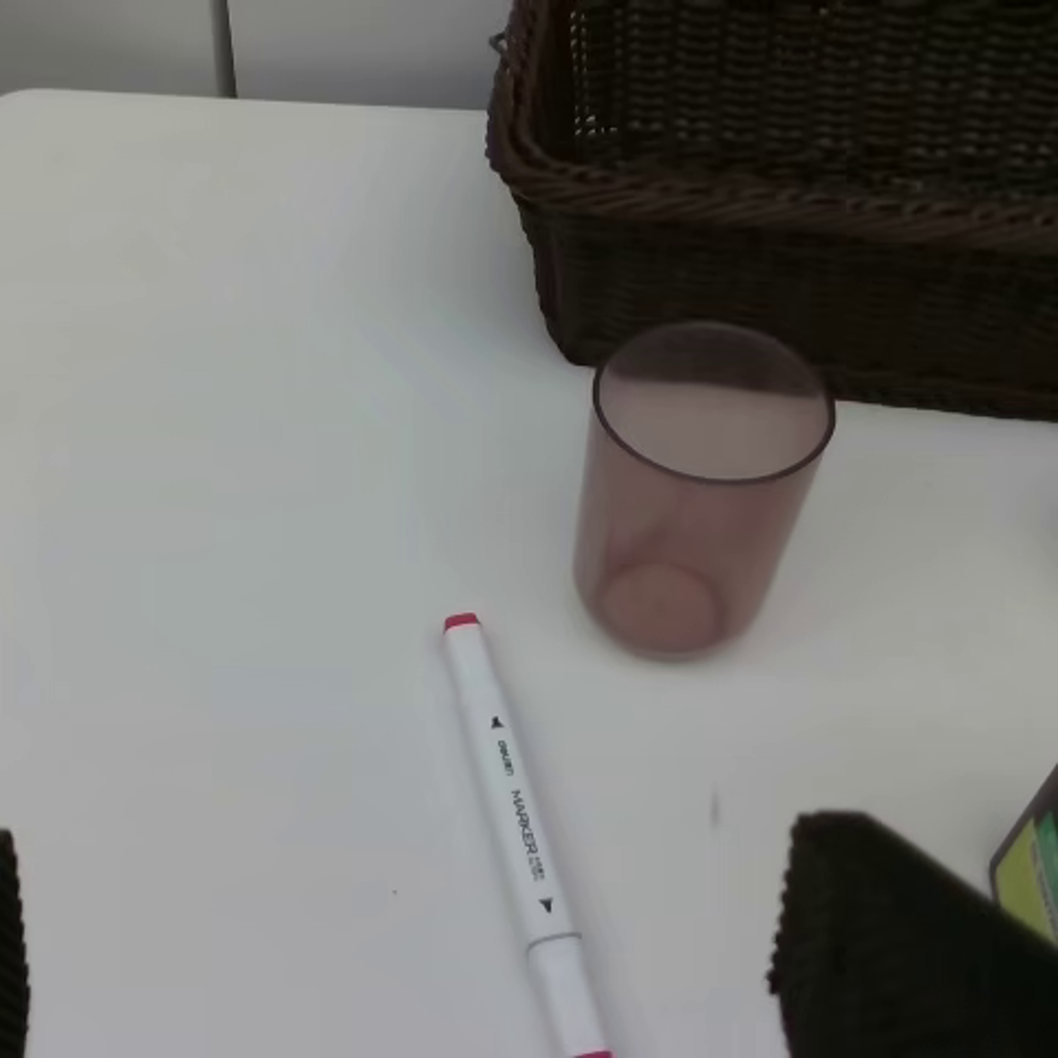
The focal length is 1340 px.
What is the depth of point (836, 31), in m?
0.545
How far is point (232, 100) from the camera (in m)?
0.614
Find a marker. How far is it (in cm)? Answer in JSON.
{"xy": [552, 935], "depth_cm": 33.8}
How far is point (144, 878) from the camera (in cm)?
36.5
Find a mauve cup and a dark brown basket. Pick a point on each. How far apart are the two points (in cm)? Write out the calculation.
Mauve cup: pixel (713, 424), depth ≈ 37.1 cm
Dark brown basket: pixel (677, 210), depth ≈ 41.1 cm
Offset across the image ≈ 6.8 cm
Depth offset = 41.1 − 37.1 = 4.0 cm
Distance = √(offset across the image² + depth offset²) = √(6.8² + 4.0²) = 7.9 cm
